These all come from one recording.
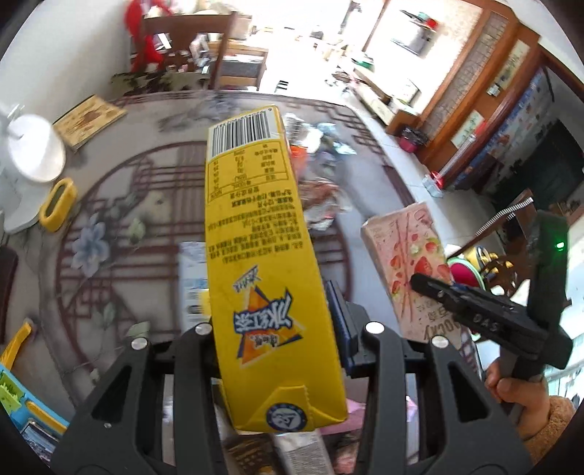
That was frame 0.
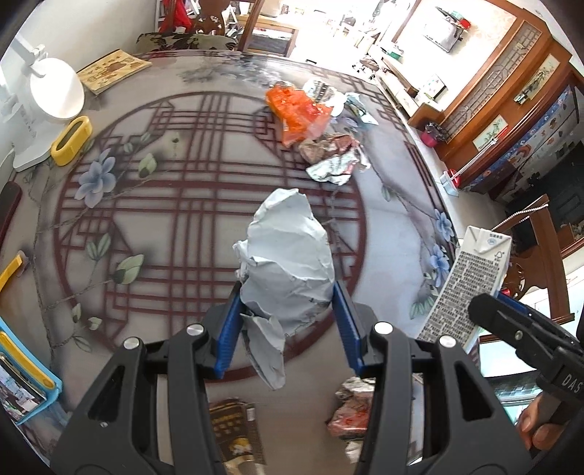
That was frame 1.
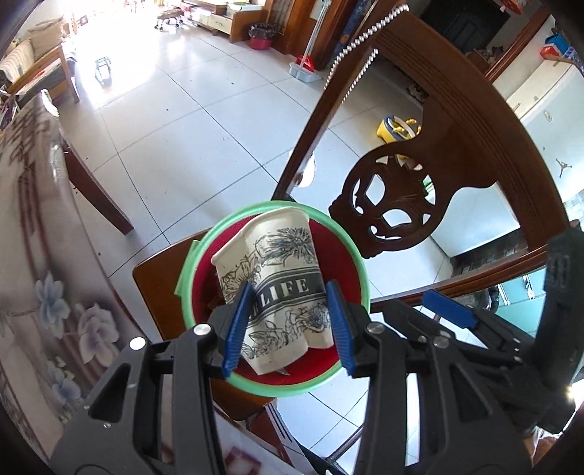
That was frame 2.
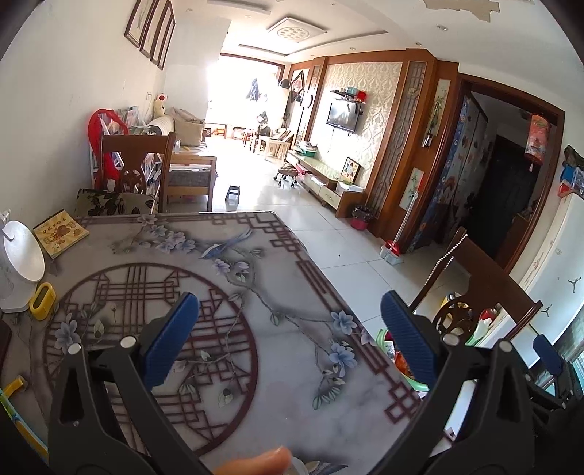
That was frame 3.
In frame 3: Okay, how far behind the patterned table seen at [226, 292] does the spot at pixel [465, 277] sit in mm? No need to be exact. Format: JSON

{"answer_mm": 1808}

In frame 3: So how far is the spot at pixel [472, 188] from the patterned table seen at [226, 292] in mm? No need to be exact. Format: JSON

{"answer_mm": 3884}

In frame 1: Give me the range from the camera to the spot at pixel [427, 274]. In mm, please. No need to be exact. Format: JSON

{"answer_mm": 295}

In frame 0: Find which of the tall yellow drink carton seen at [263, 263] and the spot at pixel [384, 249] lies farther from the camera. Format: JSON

{"answer": "spot at pixel [384, 249]"}

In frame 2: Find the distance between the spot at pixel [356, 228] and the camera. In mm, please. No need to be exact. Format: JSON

{"answer_mm": 406}

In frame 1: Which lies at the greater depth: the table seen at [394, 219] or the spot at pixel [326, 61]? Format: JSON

{"answer": "spot at pixel [326, 61]"}

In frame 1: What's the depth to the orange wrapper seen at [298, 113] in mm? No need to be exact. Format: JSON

{"answer_mm": 313}

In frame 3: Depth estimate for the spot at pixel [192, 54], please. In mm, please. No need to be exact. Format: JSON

{"answer_mm": 2425}

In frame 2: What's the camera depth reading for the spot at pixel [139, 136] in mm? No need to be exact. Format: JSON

{"answer_mm": 1020}

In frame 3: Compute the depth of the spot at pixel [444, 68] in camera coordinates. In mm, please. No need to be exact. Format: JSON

{"answer_mm": 1539}

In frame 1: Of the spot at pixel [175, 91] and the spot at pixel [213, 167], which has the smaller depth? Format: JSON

{"answer": "spot at pixel [213, 167]"}

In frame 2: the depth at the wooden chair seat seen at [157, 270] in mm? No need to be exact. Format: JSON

{"answer_mm": 437}

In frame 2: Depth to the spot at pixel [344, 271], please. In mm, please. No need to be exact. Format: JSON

{"answer_mm": 337}

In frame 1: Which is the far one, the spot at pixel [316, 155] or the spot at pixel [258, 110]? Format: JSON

{"answer": "spot at pixel [258, 110]"}

